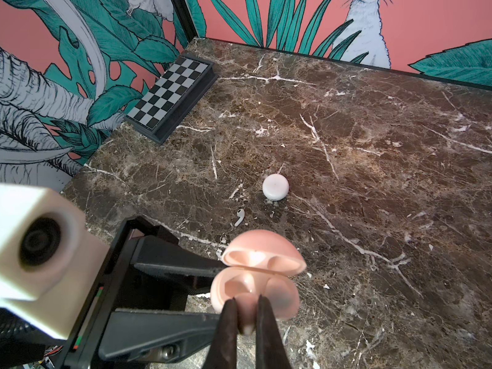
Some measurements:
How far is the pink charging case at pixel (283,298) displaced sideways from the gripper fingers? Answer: 2.2 cm to the right
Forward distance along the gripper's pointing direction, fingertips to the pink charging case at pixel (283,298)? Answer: Approximately 1.3 cm
